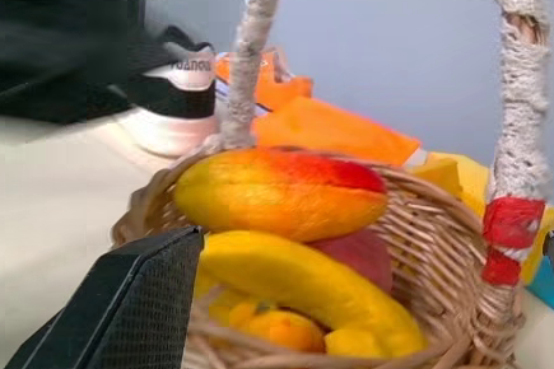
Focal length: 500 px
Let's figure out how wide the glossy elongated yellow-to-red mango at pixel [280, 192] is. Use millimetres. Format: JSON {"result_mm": 44}
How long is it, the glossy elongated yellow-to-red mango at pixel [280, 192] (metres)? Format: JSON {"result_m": 0.115}
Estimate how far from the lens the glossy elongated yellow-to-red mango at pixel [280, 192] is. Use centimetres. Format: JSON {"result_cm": 25.4}
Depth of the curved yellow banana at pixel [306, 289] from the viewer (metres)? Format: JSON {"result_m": 0.257}
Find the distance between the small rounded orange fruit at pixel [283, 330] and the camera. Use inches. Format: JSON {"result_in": 9.3}
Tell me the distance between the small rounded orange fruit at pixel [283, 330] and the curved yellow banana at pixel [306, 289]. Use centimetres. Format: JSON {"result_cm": 2.9}
